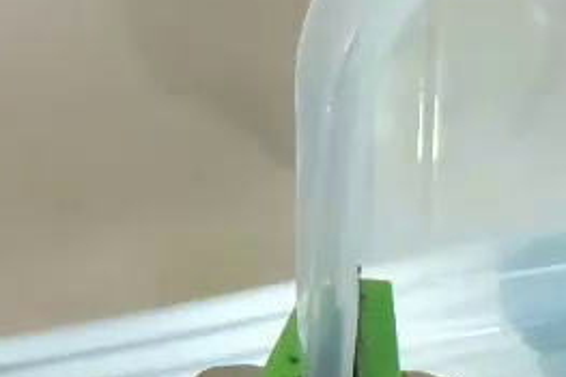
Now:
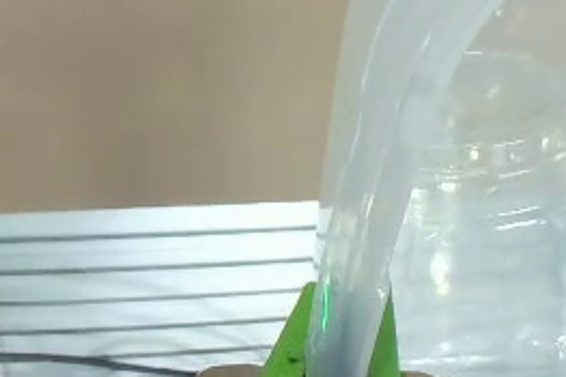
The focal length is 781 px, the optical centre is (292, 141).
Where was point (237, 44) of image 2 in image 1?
out of view
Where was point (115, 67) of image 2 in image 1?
out of view
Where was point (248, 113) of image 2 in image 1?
out of view
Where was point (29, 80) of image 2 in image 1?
out of view
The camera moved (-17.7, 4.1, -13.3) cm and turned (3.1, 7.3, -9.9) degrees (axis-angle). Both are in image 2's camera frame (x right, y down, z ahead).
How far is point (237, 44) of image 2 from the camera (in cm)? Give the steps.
Match in image 1: out of view, so can't triangulate
Estimated depth ≈ 36.6 cm
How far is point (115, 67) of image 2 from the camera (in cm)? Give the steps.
Match in image 1: out of view, so can't triangulate
Estimated depth ≈ 35.9 cm
